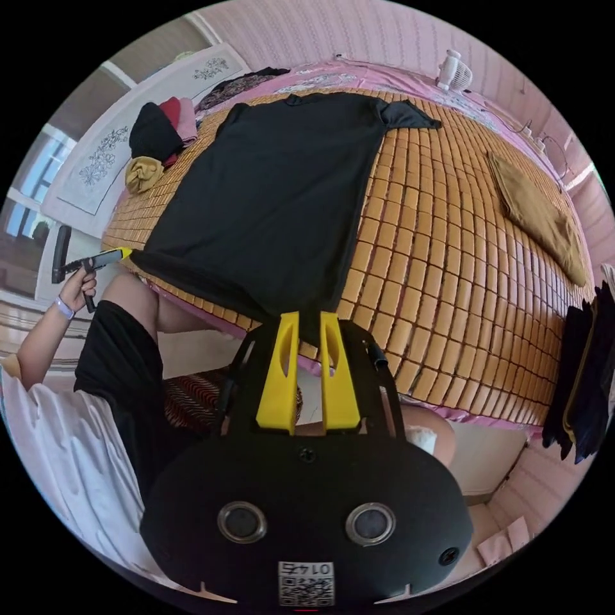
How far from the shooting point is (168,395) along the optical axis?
300mm

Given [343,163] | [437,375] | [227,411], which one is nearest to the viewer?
[227,411]

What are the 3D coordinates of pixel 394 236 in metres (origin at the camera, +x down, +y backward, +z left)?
(-0.092, -0.189, -0.102)

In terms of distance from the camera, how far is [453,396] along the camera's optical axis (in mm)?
153

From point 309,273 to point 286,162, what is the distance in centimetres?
20.7

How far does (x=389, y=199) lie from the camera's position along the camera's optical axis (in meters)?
0.20

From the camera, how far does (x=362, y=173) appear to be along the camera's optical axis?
7.96 inches

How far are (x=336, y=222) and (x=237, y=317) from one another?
0.564 feet

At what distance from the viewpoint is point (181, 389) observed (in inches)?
13.52

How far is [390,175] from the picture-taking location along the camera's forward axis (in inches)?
7.81

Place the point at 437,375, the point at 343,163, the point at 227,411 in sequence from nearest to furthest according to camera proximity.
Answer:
the point at 227,411
the point at 437,375
the point at 343,163

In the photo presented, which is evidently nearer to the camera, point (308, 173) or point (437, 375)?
point (437, 375)

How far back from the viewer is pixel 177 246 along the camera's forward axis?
255 millimetres

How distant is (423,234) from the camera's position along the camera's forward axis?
0.18 m

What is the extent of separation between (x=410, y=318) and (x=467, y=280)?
9.4 centimetres

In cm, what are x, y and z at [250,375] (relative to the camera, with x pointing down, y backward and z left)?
(2.7, -7.4, 2.6)

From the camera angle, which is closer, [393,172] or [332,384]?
[332,384]

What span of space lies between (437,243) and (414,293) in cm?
7.6

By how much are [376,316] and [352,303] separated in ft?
0.10

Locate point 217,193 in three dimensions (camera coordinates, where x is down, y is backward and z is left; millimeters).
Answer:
(-213, -253, 163)

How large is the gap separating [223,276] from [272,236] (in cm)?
8.5

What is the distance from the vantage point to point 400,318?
0.18m

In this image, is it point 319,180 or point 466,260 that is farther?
point 319,180
